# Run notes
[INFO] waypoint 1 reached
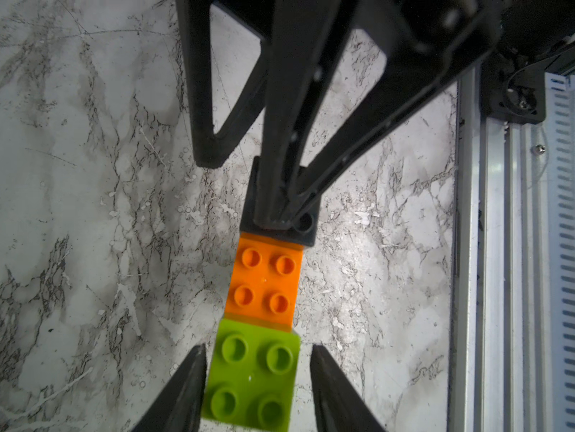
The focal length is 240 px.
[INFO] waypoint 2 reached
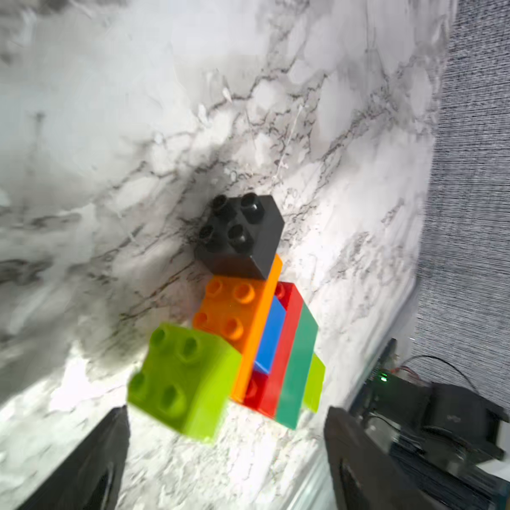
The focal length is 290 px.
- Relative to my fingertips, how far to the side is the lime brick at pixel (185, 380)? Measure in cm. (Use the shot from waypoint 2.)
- Left: 1.1 centimeters.
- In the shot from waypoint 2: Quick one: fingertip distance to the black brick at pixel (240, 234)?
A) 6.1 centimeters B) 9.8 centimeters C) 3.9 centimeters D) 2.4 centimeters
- A)
